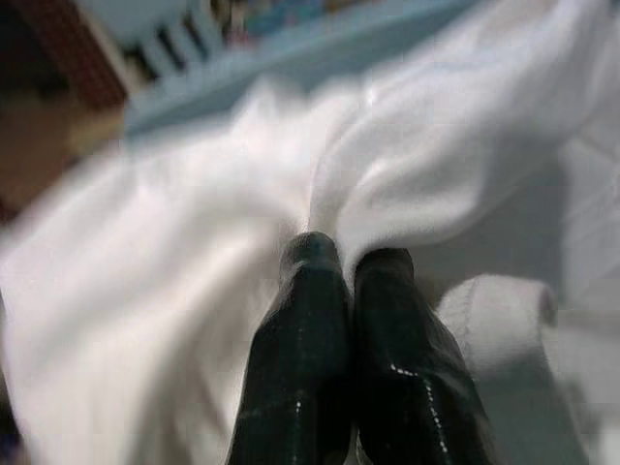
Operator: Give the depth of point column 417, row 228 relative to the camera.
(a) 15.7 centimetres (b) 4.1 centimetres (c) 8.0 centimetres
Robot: (c) 8.0 centimetres
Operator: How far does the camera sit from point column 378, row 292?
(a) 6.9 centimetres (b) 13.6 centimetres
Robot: (a) 6.9 centimetres
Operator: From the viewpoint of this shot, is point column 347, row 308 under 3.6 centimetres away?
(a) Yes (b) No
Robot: (b) No
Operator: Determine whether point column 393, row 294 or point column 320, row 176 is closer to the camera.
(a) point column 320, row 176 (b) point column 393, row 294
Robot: (b) point column 393, row 294
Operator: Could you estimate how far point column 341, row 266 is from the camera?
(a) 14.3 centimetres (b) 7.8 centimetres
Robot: (b) 7.8 centimetres
